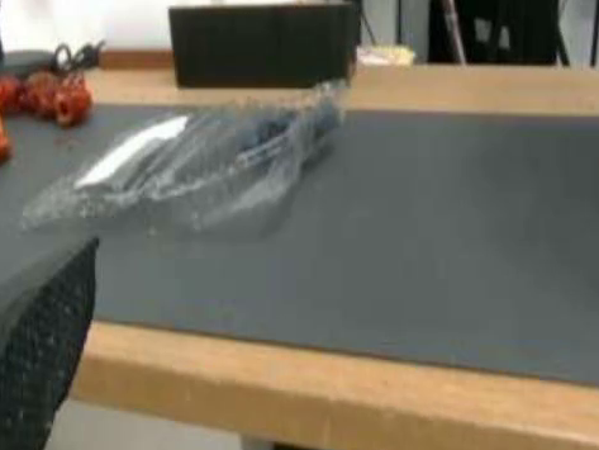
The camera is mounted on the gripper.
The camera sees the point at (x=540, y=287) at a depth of 32.8 centimeters.
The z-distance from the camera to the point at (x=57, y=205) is 44.7 centimeters.
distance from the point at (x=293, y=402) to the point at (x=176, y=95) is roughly 56.7 centimeters
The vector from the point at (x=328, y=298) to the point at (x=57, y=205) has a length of 22.9 centimeters.
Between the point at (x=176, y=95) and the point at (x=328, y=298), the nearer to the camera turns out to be the point at (x=328, y=298).
